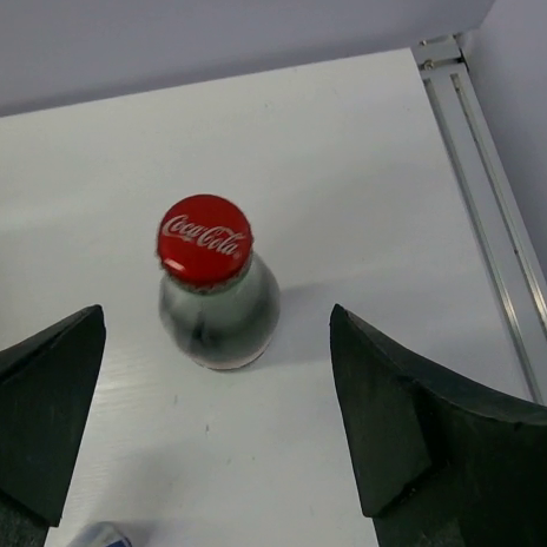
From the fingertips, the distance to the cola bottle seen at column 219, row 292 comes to 1.8 centimetres.
